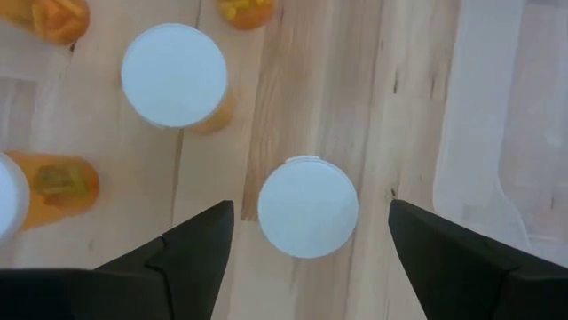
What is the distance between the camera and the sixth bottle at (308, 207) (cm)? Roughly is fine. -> 13
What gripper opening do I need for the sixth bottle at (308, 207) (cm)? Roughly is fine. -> 4
